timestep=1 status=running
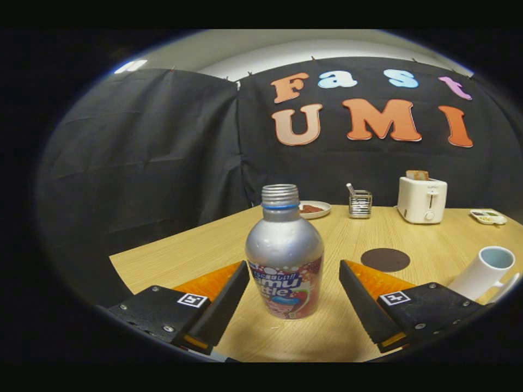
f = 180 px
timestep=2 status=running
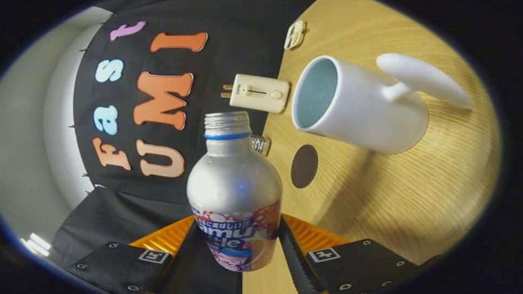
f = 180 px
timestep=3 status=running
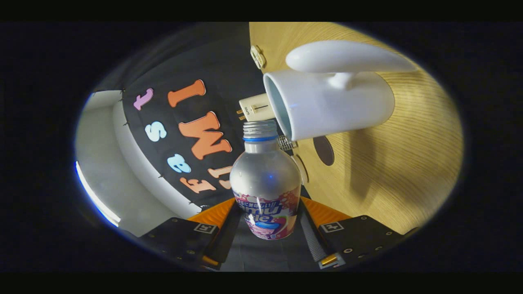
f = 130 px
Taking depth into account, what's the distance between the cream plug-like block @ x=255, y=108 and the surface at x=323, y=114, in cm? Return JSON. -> {"value_cm": 43.9}
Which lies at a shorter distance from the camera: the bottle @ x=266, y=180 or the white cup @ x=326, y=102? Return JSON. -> {"value": "white cup"}
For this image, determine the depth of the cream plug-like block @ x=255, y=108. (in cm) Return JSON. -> {"value_cm": 47.4}
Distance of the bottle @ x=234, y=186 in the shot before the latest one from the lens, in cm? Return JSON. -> {"value_cm": 9.3}
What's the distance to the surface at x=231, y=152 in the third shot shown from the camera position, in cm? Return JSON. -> {"value_cm": 95.9}
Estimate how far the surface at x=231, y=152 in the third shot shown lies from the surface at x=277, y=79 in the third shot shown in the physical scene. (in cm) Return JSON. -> {"value_cm": 92.4}
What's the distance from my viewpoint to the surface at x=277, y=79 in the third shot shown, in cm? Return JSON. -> {"value_cm": 7.0}
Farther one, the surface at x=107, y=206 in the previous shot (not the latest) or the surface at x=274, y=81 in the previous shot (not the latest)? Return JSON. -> {"value": "surface at x=107, y=206 in the previous shot (not the latest)"}
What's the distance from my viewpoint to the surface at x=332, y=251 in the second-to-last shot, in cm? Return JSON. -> {"value_cm": 7.2}
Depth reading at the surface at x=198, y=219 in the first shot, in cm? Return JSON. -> {"value_cm": 111.8}
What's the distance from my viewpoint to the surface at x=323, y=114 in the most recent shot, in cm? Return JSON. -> {"value_cm": 7.1}
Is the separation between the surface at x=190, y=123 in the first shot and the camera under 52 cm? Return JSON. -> {"value": false}
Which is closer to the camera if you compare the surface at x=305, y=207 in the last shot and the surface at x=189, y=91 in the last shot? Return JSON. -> {"value": "surface at x=305, y=207 in the last shot"}
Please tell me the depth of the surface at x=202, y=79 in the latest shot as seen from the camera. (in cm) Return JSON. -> {"value_cm": 66.0}
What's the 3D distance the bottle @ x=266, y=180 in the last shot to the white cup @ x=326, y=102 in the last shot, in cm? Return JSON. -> {"value_cm": 7.4}
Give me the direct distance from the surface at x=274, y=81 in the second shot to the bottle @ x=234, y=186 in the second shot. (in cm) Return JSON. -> {"value_cm": 46.8}
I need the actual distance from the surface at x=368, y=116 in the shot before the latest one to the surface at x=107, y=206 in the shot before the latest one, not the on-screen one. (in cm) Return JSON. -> {"value_cm": 152.9}
